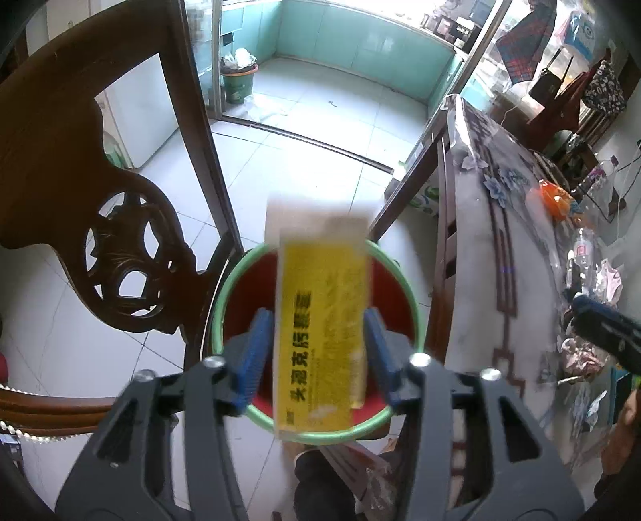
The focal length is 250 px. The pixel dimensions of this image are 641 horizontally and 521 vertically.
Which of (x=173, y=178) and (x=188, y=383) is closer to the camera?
(x=188, y=383)

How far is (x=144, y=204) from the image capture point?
213 millimetres

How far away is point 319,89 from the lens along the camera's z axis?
172.8 centimetres

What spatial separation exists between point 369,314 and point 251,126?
1.540 m

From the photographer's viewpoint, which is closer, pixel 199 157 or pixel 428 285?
pixel 199 157

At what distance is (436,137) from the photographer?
1.917ft

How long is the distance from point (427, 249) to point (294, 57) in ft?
7.659

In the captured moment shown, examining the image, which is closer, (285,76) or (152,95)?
(152,95)

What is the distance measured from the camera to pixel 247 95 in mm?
1430

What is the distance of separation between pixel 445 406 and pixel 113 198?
285mm

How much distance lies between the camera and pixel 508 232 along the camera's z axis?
275mm

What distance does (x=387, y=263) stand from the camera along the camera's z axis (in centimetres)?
29.6

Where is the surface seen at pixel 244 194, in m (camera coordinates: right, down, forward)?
(-0.355, -0.271, 1.108)

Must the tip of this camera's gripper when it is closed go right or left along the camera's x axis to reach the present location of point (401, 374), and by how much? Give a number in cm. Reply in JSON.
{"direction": "right", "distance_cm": 2.8}

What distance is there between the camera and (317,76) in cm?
185.6

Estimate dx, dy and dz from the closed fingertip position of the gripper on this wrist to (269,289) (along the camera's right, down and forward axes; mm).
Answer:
(-64, 15, 184)

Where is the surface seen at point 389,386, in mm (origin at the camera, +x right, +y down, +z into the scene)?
(23, 45, 71)

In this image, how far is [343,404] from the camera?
101mm

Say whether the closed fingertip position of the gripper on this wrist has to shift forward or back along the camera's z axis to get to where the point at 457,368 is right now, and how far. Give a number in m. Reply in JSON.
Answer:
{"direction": "forward", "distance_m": 0.062}

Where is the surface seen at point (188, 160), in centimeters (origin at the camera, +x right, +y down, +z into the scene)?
(-71.5, -49.8, 114.2)

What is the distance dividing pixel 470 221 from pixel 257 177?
107.5 cm

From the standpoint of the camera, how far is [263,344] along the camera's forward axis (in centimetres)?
9.7

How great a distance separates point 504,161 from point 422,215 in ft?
2.912

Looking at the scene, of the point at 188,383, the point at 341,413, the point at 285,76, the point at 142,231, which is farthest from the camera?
the point at 285,76

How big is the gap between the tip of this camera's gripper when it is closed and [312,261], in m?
0.036

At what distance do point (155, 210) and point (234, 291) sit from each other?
131mm

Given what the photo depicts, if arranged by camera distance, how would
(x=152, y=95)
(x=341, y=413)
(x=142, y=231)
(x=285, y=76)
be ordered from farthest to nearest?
1. (x=285, y=76)
2. (x=152, y=95)
3. (x=142, y=231)
4. (x=341, y=413)
